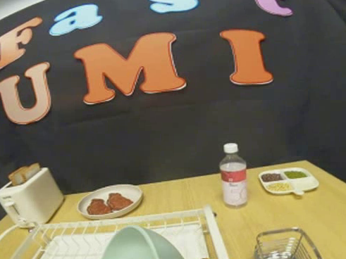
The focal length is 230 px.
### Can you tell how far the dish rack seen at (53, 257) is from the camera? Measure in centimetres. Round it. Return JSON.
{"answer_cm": 38}

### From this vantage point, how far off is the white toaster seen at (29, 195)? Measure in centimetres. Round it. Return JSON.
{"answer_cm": 52}

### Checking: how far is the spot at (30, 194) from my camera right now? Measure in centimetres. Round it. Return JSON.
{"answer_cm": 52}

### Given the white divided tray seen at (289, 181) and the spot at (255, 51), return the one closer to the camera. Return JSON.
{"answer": "white divided tray seen at (289, 181)"}

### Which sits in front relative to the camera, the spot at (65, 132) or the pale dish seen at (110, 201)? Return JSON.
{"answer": "pale dish seen at (110, 201)"}

